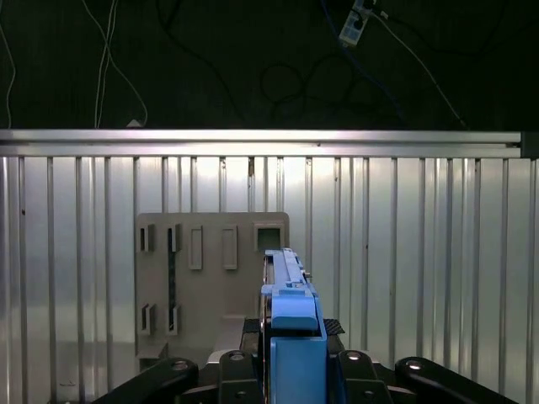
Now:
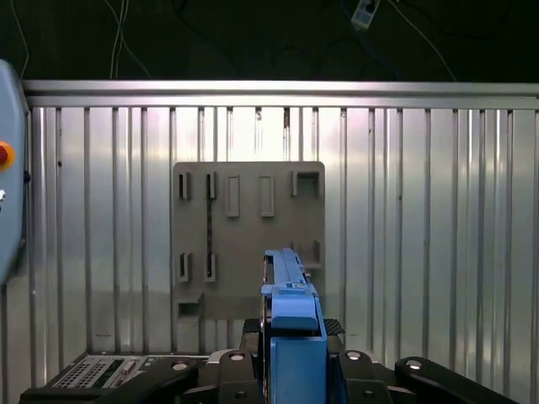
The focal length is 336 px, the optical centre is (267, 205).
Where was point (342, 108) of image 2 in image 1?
[307, 157]
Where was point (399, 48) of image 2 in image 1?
[388, 65]
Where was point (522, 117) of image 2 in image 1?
[490, 165]
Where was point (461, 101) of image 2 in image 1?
[428, 150]
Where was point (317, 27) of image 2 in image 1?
[304, 44]
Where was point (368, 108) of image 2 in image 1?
[334, 157]
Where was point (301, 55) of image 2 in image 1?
[289, 73]
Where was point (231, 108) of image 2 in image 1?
[195, 157]
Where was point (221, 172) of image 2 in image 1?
[184, 223]
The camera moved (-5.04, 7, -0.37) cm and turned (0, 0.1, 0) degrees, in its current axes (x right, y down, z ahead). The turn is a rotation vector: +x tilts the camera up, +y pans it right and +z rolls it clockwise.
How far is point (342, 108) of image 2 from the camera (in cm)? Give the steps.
Match in image 1: (307, 157)
Lens distortion: small
Corrected for the turn = (307, 157) rotated by (0, -0.1, 0) degrees = (306, 157)
Disparity in y = 157 - 108 = 49 px
Pixels from centre = 157 - 205 = -48 px
Depth = (focal length * move down - pixels from centre * move ahead) / disparity = (336 * 7 - (-48) * (-0.37)) / 49 = (2352 - 17.76) / 49 = 2334.24 / 49 = 47.6 cm
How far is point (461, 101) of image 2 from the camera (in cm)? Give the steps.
Match in image 1: (428, 150)
Lens distortion: small
Corrected for the turn = (428, 150) rotated by (0, -0.1, 0) degrees = (427, 150)
Disparity in y = 150 - 101 = 49 px
Pixels from centre = 150 - 205 = -55 px
Depth = (focal length * move down - pixels from centre * move ahead) / disparity = (336 * 7 - (-55) * (-0.37)) / 49 = (2352 - 20.35) / 49 = 2331.65 / 49 = 47.6 cm
